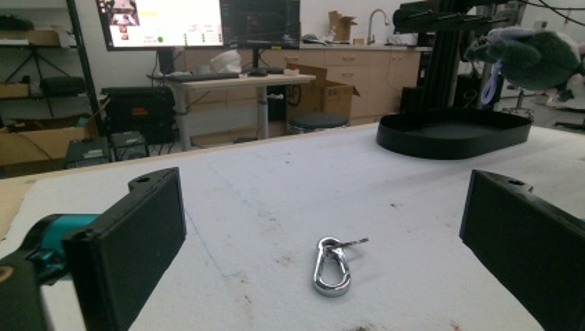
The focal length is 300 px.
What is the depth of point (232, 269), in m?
0.202
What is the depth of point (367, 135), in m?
0.519
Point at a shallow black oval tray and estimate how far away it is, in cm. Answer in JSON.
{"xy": [473, 124], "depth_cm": 58.8}
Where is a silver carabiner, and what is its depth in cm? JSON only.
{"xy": [330, 246], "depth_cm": 21.7}
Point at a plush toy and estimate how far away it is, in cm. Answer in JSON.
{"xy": [534, 57], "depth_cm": 28.4}
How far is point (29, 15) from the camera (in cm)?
235.8
